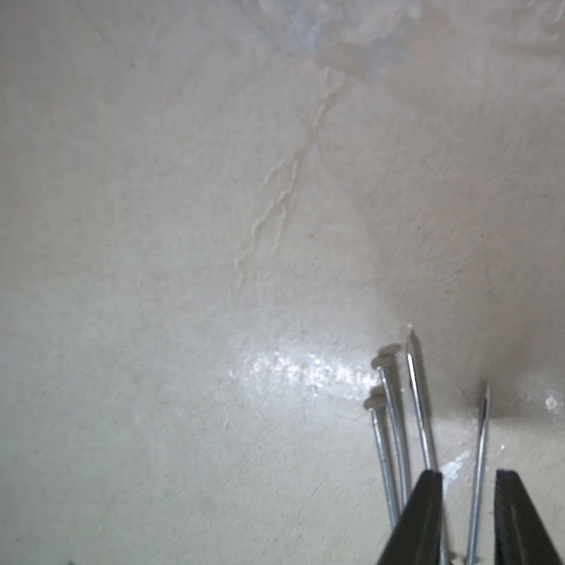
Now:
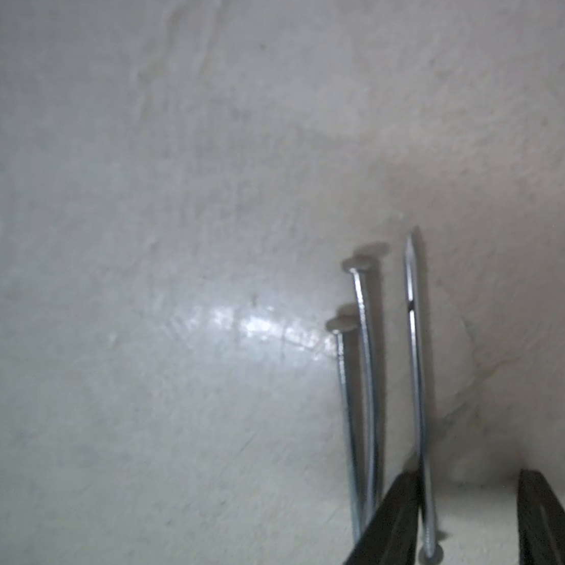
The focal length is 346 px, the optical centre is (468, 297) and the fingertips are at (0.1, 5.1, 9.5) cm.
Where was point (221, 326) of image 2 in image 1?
[294, 410]
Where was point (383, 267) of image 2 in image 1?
[398, 359]
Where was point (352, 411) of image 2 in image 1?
[387, 461]
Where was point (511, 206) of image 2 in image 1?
[483, 309]
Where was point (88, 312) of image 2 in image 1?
[210, 408]
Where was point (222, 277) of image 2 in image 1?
[294, 377]
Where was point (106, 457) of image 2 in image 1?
[221, 506]
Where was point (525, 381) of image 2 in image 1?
[512, 429]
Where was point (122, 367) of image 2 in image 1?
[231, 442]
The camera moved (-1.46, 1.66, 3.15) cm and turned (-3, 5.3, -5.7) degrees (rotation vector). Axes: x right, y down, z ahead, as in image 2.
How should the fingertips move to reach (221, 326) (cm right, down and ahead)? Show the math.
In image 1: (294, 410)
Lens distortion: small, but non-square pixels can throw off triangulation
Estimated depth: about 8.0 cm
Right of the camera = (x - centre x) * depth / focal length = (221 - 468) * 8.0 / 346 = -5.7 cm
Down from the camera = (y - centre y) * depth / focal length = (326 - 297) * 8.0 / 346 = 0.7 cm
Offset = (right, down, depth) - fingertips = (-5.7, 0.7, 8.0) - (0.1, 5.1, 9.5) = (-5.8, -4.4, -1.5) cm
Between the fingers? no
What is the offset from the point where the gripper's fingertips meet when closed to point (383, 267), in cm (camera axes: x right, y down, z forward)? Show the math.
In image 1: (398, 359)
Lens distortion: small, but non-square pixels can throw off triangulation
Estimated depth: about 7.8 cm
Right of the camera = (x - centre x) * depth / focal length = (383 - 468) * 7.8 / 346 = -1.9 cm
Down from the camera = (y - centre y) * depth / focal length = (267 - 297) * 7.8 / 346 = -0.7 cm
Offset = (right, down, depth) - fingertips = (-1.9, -0.7, 7.8) - (0.1, 5.1, 9.5) = (-2.0, -5.8, -1.7) cm
Between the fingers? no
